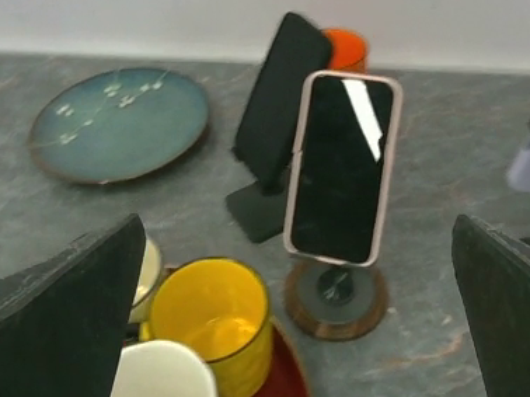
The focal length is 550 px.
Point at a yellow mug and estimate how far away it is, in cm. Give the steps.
Pixel: (210, 326)
Edges: (167, 278), (269, 366)
Apparent size = sqrt((269 - 167)^2 + (366 - 278)^2) = 135 px
Real size: about 10.2 cm
Depth = focal length * real size / apparent size = 550 * 10.2 / 135 = 41.6 cm
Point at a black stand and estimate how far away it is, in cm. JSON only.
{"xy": [257, 210], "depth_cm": 56.8}
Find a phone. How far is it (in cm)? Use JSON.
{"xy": [341, 164], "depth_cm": 43.2}
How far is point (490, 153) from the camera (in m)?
0.633
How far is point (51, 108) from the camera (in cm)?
67.5
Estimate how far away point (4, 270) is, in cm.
52.9
